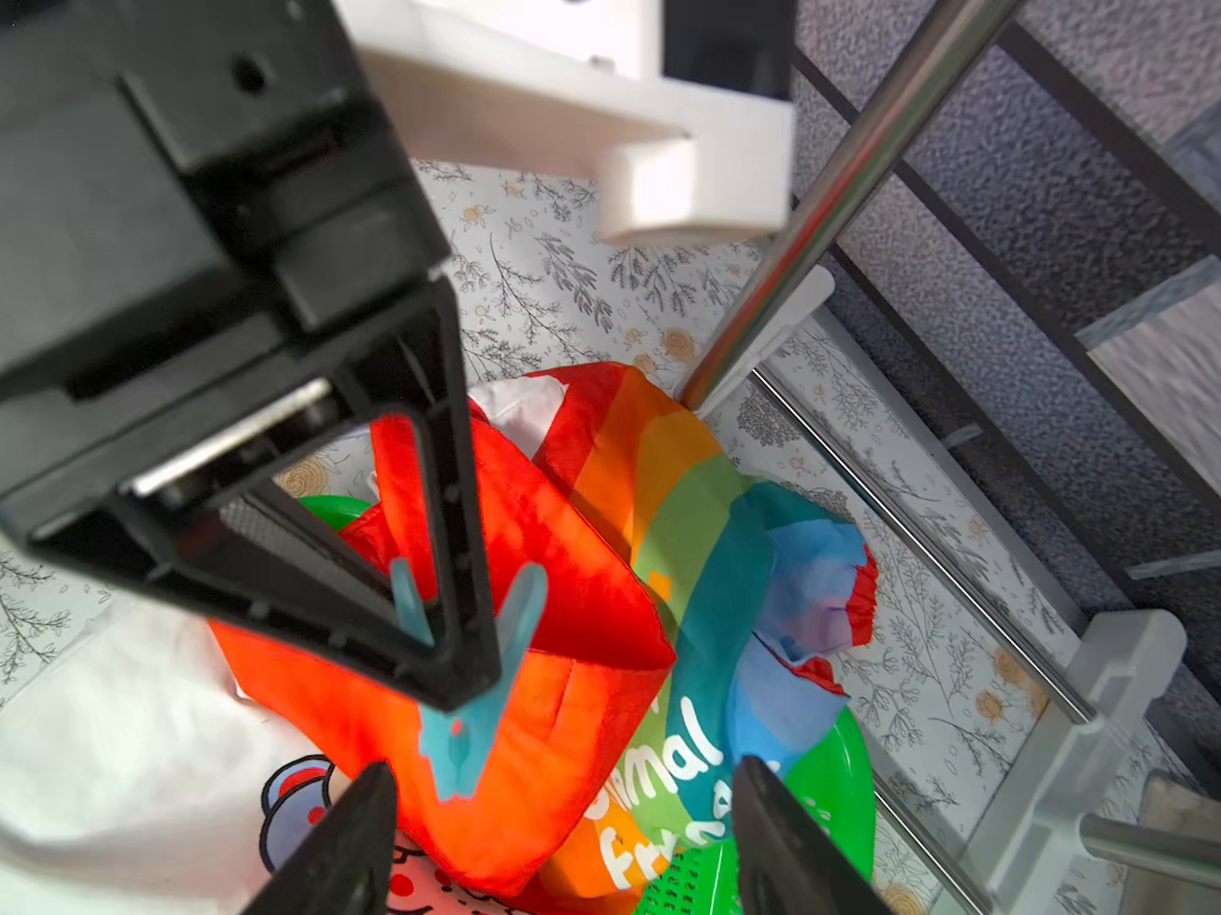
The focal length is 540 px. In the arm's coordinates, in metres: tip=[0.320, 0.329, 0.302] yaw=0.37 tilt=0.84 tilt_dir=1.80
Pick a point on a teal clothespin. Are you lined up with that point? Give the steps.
Teal clothespin: at (456, 743)
Spot straight below the gripper: (492, 723)
Gap right in the image ~ -0.020 m
Gap up in the image ~ 0.004 m
Image right, in the arm's axes = (cos(yaw), sin(yaw)) = (cos(0.37), sin(0.37)) = (0.932, 0.362)
Image up, in the arm's axes = (-sin(yaw), cos(yaw)) = (-0.362, 0.932)
Move = gap right * image right + gap up * image up = -0.020 * (0.932, 0.362) + 0.004 * (-0.362, 0.932) = (-0.020, -0.004) m
New position = tip + move = (0.320, 0.329) + (-0.020, -0.004) = (0.300, 0.325) m
Length of the move = sqrt((-0.020)**2 + (-0.004)**2) = 0.02040 m
Lined up (within 0.02 m)? 0.02040 >= 0.02, so no
